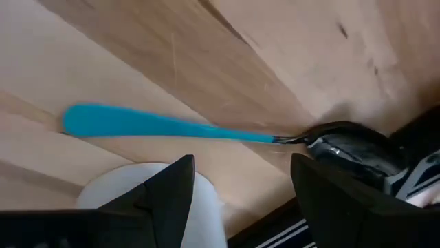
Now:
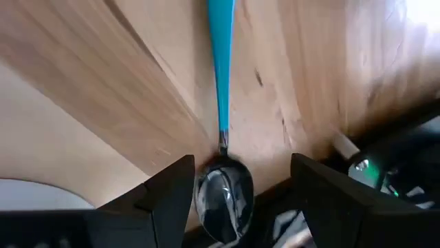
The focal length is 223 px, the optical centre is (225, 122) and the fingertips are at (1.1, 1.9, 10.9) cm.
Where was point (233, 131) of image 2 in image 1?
[323, 92]
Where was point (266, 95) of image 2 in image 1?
[353, 46]
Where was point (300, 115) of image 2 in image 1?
[396, 58]
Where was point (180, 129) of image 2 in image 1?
[272, 99]
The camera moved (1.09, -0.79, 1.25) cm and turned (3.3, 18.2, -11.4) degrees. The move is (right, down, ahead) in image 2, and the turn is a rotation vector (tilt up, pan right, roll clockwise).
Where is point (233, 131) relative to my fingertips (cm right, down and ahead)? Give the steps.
Match in image 1: (323, 92)
Lens distortion: small
With the camera's turn undone = (323, 92) rotated by (-3.3, -18.2, 11.4) degrees = (249, 118)
Shift in x = 249 - 233 = 16 px
Pixels from centre = 249 - 225 = 24 px
Depth = (focal length * move right - pixels from centre * move ahead) / shift = (223 * 1.09 - 24 * 1.25) / 16 = (243.07 - 30) / 16 = 213.07 / 16 = 13.3 cm
Right of the camera = (x - centre x) * depth / focal length = (233 - 225) * 13.3 / 223 = 0.5 cm
Down from the camera = (y - centre y) * depth / focal length = (131 - 122) * 13.3 / 223 = 0.5 cm
Offset = (right, down, depth) - fingertips = (0.5, 0.5, 13.3) - (1.1, 1.9, 10.9) = (-0.6, -1.4, 2.4) cm
Between the fingers? no
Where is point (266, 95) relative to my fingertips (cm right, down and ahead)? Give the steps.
Match in image 1: (353, 46)
Lens distortion: small, but the shift is too small to rely on once the turn is undone
Estimated depth: about 11.9 cm
Right of the camera = (x - centre x) * depth / focal length = (266 - 225) * 11.9 / 223 = 2.2 cm
Down from the camera = (y - centre y) * depth / focal length = (95 - 122) * 11.9 / 223 = -1.4 cm
Offset = (right, down, depth) - fingertips = (2.2, -1.4, 11.9) - (1.1, 1.9, 10.9) = (1.1, -3.3, 1.0) cm
Between the fingers? no
